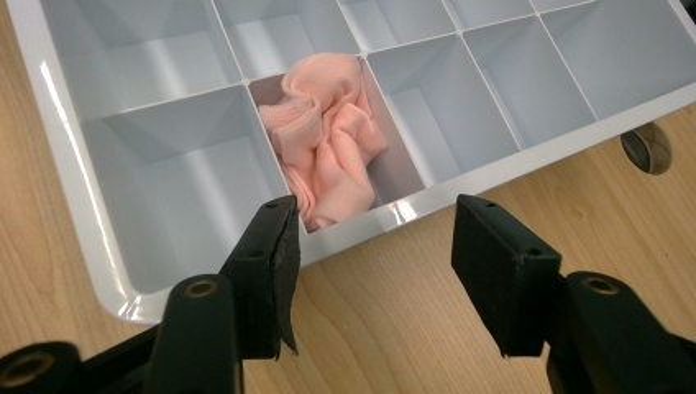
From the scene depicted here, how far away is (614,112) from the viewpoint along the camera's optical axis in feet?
0.785

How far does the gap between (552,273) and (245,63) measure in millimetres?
204

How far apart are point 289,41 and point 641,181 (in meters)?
0.276

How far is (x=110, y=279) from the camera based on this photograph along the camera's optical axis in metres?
0.101

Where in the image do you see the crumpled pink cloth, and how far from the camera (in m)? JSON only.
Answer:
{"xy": [327, 140], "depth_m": 0.178}

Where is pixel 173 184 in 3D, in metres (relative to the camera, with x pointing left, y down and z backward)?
(0.092, -0.006, -0.188)

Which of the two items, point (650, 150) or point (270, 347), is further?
point (650, 150)

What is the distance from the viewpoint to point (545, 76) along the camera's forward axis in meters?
0.219

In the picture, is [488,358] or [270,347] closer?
[270,347]

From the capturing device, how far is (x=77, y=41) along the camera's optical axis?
0.145 meters

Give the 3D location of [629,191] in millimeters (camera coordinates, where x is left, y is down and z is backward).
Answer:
(-209, -4, -262)

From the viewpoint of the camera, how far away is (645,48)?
8.44 inches

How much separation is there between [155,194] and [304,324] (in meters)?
0.102

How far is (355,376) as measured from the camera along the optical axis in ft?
0.613

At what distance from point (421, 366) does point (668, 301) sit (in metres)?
0.189

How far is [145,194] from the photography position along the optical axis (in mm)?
162

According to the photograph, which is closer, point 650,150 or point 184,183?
point 184,183

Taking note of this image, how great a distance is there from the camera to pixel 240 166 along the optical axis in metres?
0.199
